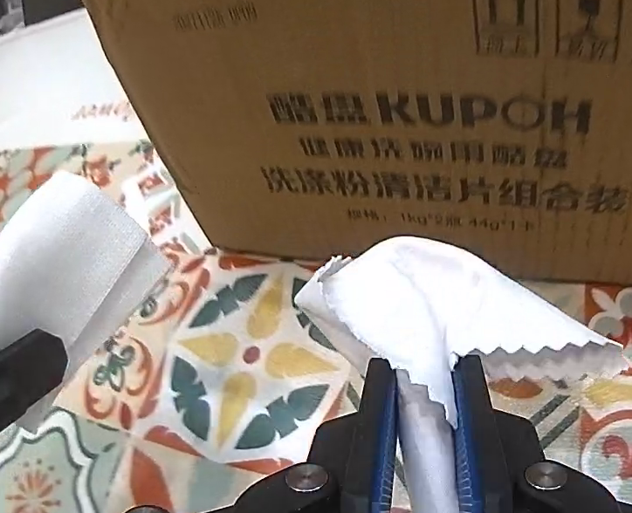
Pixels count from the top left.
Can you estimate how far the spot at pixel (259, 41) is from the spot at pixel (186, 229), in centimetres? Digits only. 15.6
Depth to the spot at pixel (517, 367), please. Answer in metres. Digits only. 0.114
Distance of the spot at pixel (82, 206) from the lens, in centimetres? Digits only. 15.8
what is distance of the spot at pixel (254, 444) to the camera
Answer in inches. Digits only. 8.0
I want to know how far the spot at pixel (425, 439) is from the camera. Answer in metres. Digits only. 0.106
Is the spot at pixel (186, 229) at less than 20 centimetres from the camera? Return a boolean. false
